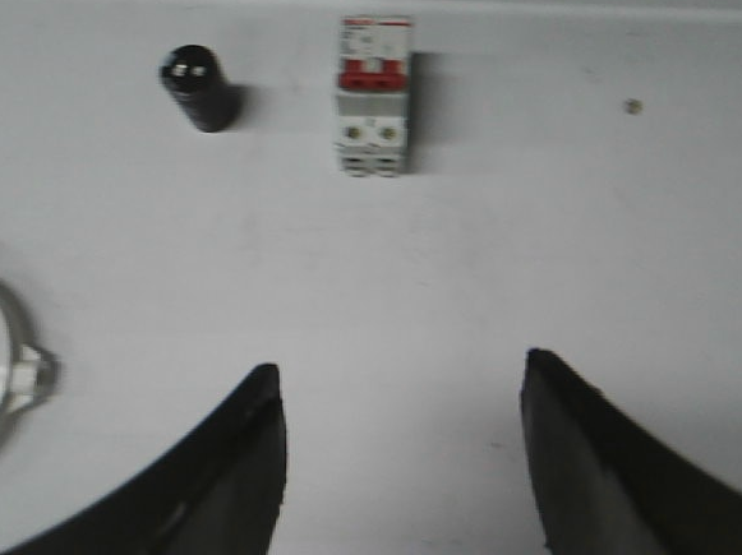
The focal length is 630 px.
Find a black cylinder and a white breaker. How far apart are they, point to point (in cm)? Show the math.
Black cylinder: at (192, 77), depth ~ 32.2 cm
White breaker: at (373, 54), depth ~ 29.9 cm
Gap in the image plane ~ 9.3 cm
Depth gap = 32.2 - 29.9 = 2.3 cm
Total distance = sqrt(gap in the image plane**2 + depth gap**2) = sqrt(9.3**2 + 2.3**2) = 9.6 cm
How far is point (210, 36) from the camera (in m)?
0.382
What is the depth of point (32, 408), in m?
0.323
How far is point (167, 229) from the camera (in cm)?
35.0
